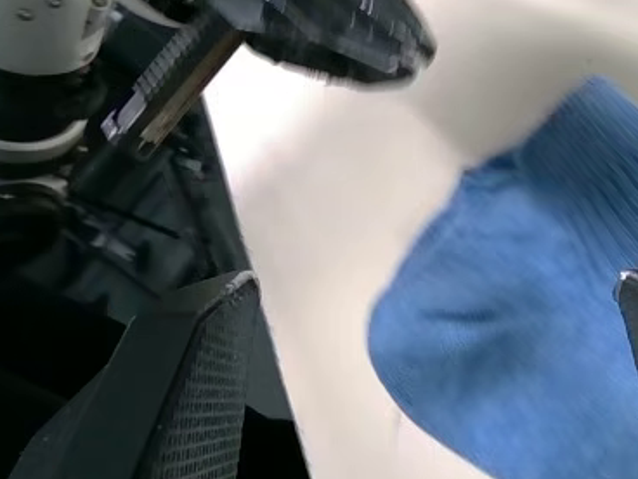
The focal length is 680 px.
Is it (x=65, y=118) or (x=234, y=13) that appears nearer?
(x=234, y=13)

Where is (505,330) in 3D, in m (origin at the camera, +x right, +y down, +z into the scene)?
(0.053, 0.026, 0.190)

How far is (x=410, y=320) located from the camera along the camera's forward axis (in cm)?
22.4

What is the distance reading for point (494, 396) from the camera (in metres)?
0.184

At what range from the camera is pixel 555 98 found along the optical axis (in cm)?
22.4

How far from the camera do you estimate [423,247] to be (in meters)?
0.235

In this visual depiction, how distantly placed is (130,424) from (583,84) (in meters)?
0.193

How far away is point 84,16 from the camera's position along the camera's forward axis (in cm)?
26.9

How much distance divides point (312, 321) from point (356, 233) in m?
0.040

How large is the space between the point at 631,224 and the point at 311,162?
18.9 centimetres

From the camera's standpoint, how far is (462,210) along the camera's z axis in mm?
227

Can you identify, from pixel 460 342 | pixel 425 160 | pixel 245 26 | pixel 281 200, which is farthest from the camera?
pixel 281 200

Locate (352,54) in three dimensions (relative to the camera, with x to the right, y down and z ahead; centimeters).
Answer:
(0.7, -3.7, 13.5)

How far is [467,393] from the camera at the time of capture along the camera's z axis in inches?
7.58

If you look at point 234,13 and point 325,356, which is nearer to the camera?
point 234,13

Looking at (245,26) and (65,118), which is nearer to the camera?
(245,26)

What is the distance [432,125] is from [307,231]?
7.5cm

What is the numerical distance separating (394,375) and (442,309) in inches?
1.05

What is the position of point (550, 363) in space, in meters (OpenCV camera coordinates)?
(0.060, 0.032, 0.173)

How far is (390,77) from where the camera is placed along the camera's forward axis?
0.134 meters

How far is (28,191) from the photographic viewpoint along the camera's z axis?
0.336 metres

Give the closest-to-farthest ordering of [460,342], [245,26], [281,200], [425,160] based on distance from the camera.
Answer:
[245,26], [460,342], [425,160], [281,200]
